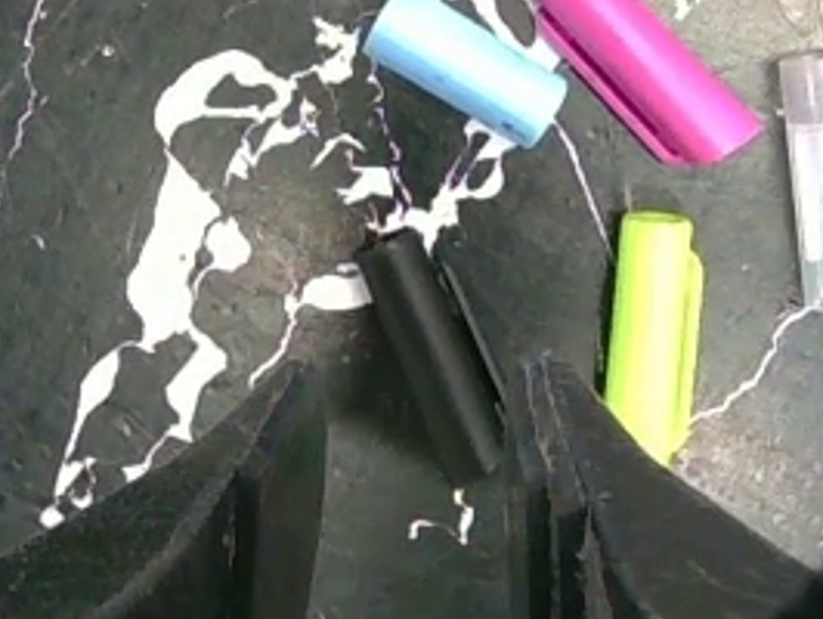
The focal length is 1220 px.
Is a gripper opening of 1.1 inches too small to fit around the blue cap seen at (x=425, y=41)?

No.

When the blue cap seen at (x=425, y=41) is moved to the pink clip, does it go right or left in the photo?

right

